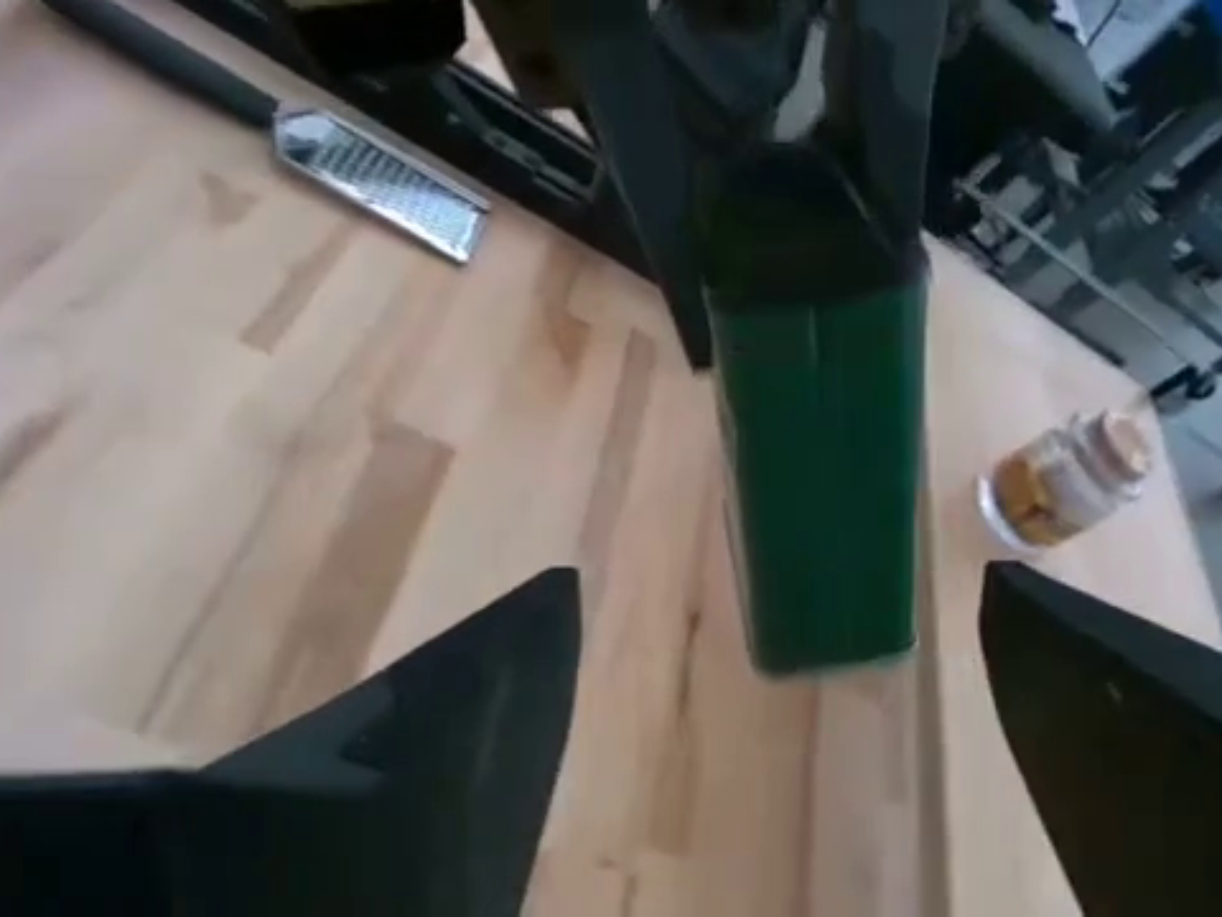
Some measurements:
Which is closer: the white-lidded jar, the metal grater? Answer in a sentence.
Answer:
Out of the white-lidded jar and the metal grater, closest to the camera is the white-lidded jar.
